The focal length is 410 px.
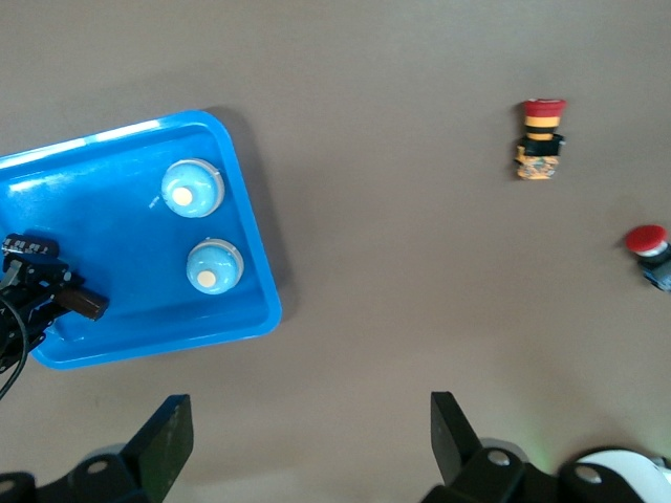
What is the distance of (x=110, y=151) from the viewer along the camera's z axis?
43.4 cm

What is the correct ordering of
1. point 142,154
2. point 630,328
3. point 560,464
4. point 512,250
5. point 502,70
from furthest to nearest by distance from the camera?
point 560,464 → point 630,328 → point 512,250 → point 142,154 → point 502,70

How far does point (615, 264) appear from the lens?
47.3 centimetres

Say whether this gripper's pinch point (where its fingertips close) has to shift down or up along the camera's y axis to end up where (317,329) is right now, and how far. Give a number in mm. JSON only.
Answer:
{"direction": "down", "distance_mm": 38}

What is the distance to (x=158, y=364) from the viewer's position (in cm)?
54.4

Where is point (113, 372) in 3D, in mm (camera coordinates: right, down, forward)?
(-307, 164, 551)

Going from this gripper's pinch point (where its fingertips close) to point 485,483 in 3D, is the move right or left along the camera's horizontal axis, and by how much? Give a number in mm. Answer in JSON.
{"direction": "right", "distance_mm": 45}

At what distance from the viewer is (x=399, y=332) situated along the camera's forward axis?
1.689 feet

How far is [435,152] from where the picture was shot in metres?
0.434

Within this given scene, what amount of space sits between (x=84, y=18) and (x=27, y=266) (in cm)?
26.2

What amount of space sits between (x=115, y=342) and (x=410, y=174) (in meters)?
0.421

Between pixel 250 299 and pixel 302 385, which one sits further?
pixel 302 385

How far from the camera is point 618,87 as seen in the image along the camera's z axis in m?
0.404

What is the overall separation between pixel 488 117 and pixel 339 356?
1.101 feet

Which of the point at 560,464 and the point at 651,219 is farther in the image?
the point at 560,464

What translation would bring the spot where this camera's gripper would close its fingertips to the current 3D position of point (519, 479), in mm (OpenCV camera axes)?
(55, -5, -67)

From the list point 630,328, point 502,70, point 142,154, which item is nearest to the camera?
point 502,70

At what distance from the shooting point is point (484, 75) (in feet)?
1.327

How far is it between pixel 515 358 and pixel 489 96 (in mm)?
326

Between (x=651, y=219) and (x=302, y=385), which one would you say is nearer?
(x=651, y=219)

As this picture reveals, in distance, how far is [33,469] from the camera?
622 mm

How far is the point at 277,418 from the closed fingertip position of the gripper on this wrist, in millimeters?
450

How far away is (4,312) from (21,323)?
0.020m

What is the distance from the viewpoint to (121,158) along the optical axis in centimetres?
44.3

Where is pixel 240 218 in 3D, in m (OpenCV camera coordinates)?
(-0.104, -0.037, 0.435)

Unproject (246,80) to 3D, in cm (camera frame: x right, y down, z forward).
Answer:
(-9.3, -17.7, 41.3)

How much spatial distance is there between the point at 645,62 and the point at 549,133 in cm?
11.5
